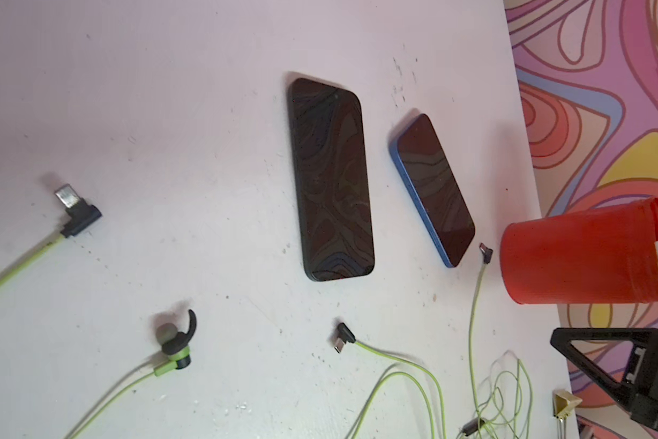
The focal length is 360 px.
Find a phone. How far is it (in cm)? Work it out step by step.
Location: (326, 125)
Edge pixels: (322, 83), (341, 278)
Size in the image = √((341 - 322)² + (278 - 83)²) = 196 px
Actual size ≈ 14.9 cm
Depth = focal length × actual size / size in the image = 360 × 14.9 / 196 = 27.4 cm
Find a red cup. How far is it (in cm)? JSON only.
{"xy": [583, 257], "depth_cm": 40.0}
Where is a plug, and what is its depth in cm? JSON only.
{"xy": [83, 214], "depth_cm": 18.3}
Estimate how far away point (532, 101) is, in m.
0.60
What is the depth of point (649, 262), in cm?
35.5
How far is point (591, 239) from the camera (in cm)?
39.5
